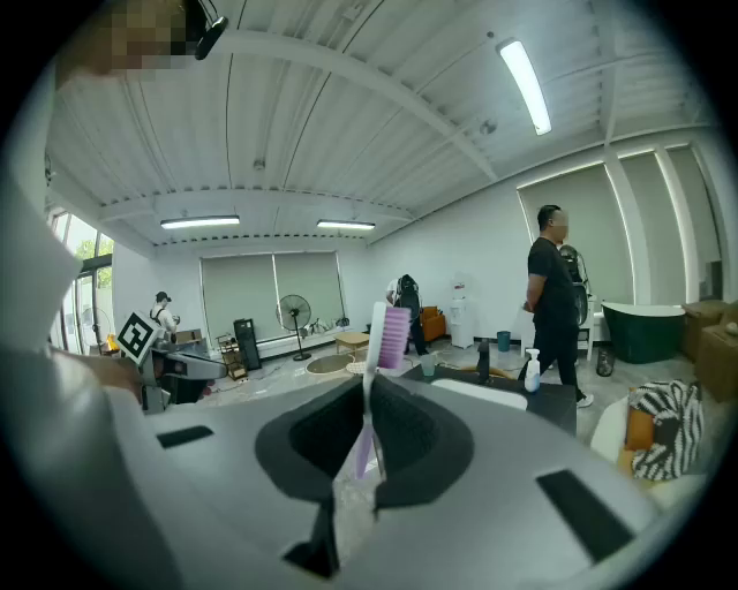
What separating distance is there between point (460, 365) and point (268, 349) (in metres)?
3.872

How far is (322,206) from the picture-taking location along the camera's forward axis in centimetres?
252.2

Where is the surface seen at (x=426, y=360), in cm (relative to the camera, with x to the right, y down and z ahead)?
(30.3, 34.6, 83.7)

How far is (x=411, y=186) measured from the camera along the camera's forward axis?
2.552 metres

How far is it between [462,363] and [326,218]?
359.0cm

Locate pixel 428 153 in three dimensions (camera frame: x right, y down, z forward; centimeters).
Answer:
(77.0, -175.5, 177.5)

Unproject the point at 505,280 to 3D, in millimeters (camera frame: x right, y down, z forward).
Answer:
(2236, -201, 2369)

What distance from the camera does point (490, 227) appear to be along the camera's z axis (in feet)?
8.038

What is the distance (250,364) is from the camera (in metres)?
2.997

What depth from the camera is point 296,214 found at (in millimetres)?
2968

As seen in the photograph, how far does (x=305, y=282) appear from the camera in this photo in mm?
4293

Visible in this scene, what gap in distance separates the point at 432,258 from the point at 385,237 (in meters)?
1.621

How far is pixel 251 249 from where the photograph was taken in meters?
3.566

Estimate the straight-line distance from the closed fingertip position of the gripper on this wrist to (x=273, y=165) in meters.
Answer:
2.384

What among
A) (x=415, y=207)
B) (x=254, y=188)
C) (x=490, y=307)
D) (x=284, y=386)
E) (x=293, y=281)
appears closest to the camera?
(x=254, y=188)

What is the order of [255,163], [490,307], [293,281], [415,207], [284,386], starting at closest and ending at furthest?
[255,163] < [284,386] < [490,307] < [415,207] < [293,281]

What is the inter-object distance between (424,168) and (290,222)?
269.7 centimetres

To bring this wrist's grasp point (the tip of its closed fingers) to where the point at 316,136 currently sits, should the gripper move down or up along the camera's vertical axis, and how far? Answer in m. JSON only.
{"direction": "up", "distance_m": 1.605}

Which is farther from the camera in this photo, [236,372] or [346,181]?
[236,372]

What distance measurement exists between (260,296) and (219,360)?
67.41 inches

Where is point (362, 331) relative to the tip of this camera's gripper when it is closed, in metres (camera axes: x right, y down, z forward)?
(-0.125, 1.059, 4.849)

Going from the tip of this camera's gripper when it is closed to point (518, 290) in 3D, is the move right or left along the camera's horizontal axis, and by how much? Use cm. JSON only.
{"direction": "right", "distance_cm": 237.2}

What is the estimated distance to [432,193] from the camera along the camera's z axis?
9.267ft

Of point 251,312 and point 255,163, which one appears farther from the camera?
point 251,312

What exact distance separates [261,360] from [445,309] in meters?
4.212

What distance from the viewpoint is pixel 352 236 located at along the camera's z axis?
4.845m

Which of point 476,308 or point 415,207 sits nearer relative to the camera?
point 476,308
